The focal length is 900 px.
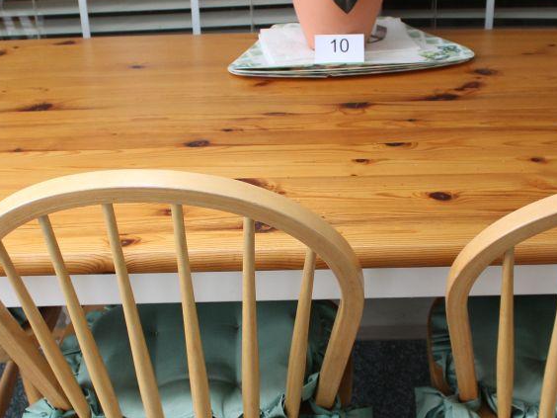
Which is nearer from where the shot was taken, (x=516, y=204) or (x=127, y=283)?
(x=127, y=283)

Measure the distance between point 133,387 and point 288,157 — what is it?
0.39 metres

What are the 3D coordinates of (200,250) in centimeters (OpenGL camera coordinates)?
(-9, -5, -107)

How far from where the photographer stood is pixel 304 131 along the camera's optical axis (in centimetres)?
138

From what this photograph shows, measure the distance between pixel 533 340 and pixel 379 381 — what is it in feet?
2.37

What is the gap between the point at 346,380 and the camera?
1401mm

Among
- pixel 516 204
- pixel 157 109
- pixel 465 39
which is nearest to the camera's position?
pixel 516 204

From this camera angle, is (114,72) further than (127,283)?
Yes

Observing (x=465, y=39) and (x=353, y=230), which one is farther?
(x=465, y=39)

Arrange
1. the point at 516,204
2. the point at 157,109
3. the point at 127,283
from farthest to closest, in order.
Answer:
the point at 157,109, the point at 516,204, the point at 127,283

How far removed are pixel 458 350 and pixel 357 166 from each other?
0.30 meters

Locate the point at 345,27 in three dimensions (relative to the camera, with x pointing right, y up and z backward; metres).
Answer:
(0.12, 0.32, -1.59)

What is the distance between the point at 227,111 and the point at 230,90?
0.09m

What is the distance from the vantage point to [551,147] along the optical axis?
51.5 inches

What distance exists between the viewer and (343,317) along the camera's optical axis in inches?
40.8

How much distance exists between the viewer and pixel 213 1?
1.89 m

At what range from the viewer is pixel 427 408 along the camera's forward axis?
1.22 metres

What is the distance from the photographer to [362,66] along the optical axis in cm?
158

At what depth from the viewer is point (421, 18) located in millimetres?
1908

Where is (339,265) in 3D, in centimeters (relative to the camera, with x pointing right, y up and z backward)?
(7, -6, -96)

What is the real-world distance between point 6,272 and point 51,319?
0.62 metres

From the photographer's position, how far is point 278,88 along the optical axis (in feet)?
5.10

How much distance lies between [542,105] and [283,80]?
17.5 inches
